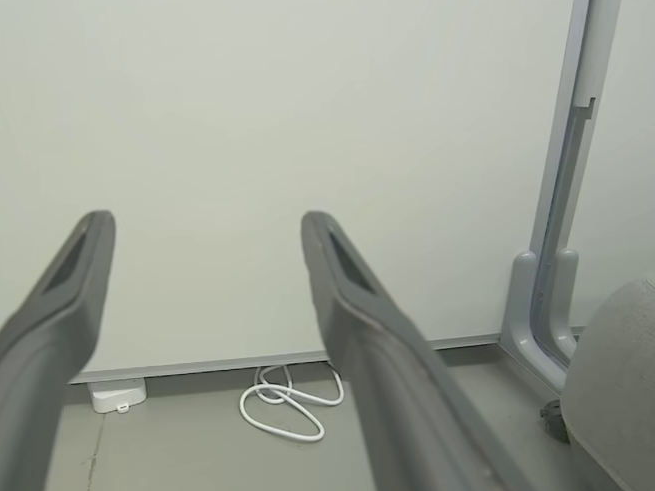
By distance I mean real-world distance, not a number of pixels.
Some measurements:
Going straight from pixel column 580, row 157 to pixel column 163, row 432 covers 0.82m.
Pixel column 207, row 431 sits 0.82m from the camera.
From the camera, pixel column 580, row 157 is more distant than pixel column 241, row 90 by 0.22m.
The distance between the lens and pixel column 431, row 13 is 0.71m.
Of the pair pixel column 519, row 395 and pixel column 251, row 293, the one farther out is pixel column 519, row 395.
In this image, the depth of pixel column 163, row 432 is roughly 0.80m.
